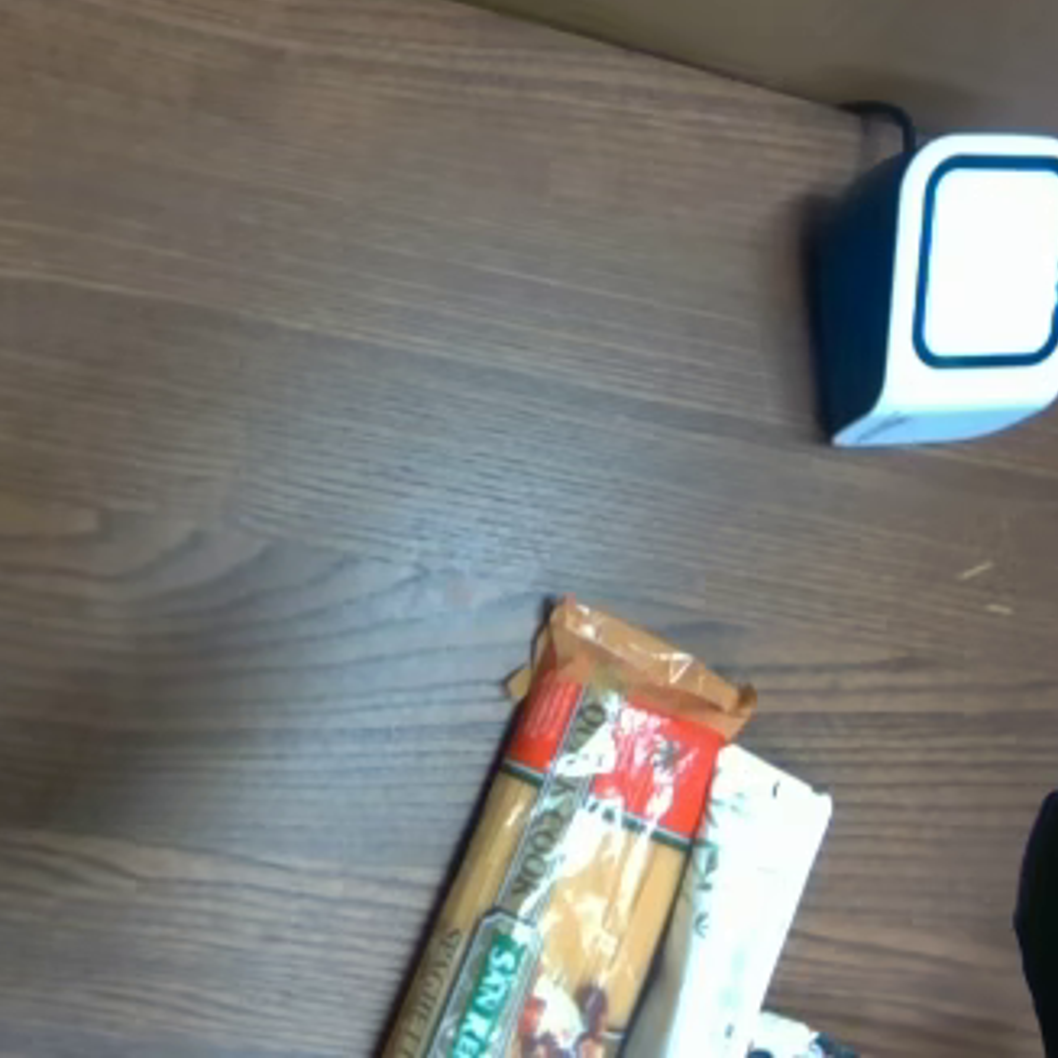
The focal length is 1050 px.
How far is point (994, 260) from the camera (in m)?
0.427
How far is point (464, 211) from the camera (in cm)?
46.7
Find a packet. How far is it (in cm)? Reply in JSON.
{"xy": [535, 959], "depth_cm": 40.0}
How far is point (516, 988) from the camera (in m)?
0.397
